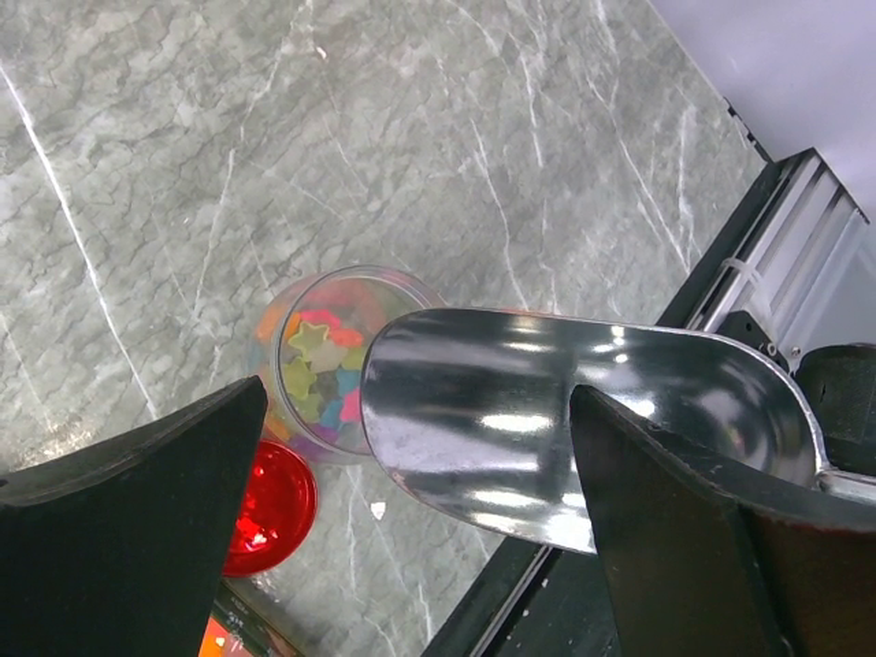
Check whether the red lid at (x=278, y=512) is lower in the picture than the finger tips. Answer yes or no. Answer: Yes.
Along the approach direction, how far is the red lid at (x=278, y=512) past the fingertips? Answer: Roughly 1.7 centimeters.
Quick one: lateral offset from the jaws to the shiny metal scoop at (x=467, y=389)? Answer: Right: 1.5 centimeters.
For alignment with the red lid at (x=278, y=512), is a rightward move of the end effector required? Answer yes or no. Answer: No.
